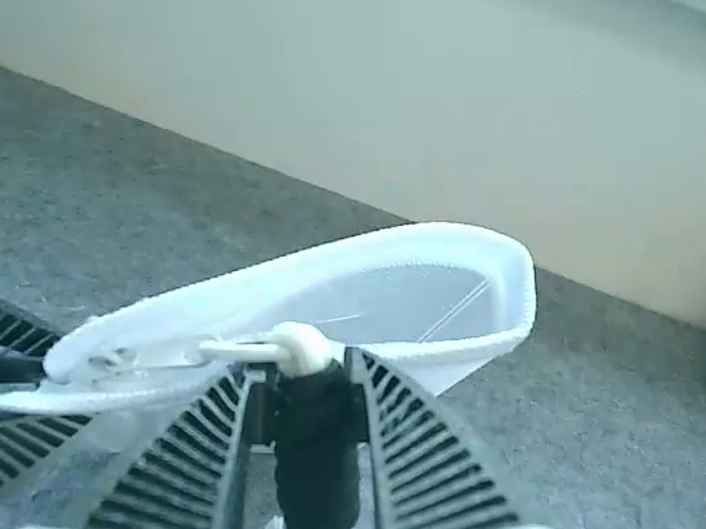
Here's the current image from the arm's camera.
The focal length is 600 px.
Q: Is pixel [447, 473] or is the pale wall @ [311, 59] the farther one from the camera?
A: pale wall @ [311, 59]
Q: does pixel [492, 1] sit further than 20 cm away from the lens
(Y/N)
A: Y
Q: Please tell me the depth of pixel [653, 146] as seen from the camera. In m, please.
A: 0.470
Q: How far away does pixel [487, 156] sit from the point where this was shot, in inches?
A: 19.7
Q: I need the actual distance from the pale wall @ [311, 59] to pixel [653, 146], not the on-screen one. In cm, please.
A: 27.8
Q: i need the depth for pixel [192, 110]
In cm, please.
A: 52.0
